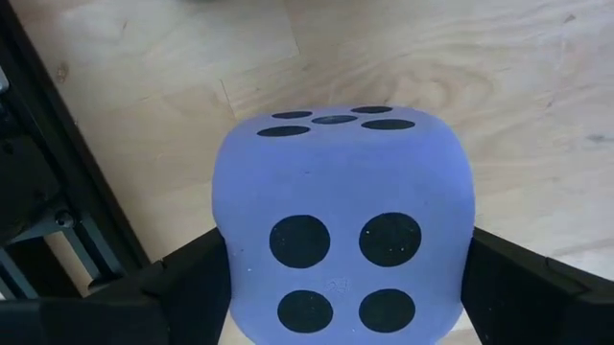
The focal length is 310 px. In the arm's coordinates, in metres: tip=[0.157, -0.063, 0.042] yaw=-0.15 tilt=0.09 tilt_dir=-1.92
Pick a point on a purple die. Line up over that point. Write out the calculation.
Purple die: pixel (342, 230)
Where the gripper would land: (338, 229)
Error right in the picture ≈ -0.002 m
Error up in the picture ≈ 0.017 m
Picture right, in the arm's axes = (cos(yaw), sin(yaw)) = (cos(-0.15), sin(-0.15)) = (0.989, -0.149)
Picture up, in the arm's axes = (-sin(yaw), cos(yaw)) = (0.149, 0.989)
Move = error right × picture right + error up × picture up = -0.002 × (0.989, -0.149) + 0.017 × (0.149, 0.989) = (0.001, 0.017) m
Goal = tip + move = (0.157, -0.063) + (0.001, 0.017) = (0.158, -0.046) m
Distance to move = √(0.001² + 0.017²) = 0.017 m
Lined up before moving (within 0.02 m)? 0.017 < 0.02, so yes
